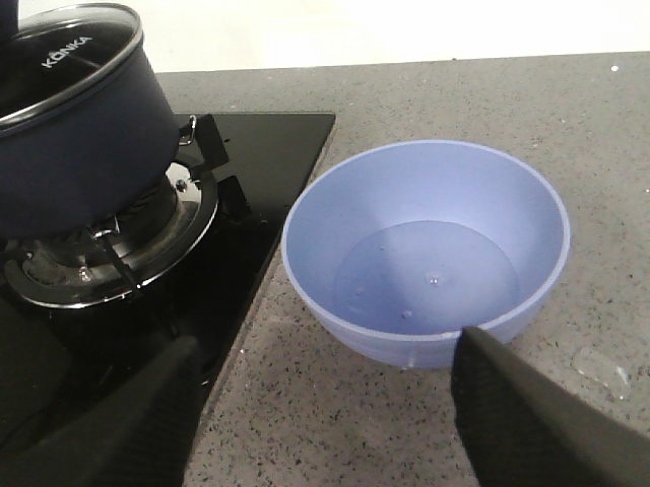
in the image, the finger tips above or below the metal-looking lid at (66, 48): Below.
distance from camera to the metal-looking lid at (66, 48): 0.302 m.
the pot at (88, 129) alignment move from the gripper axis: 0.136 m left; 0.025 m up.
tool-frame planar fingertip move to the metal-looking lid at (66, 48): 0.156 m left; 0.069 m up.
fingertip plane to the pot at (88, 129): 0.196 m.
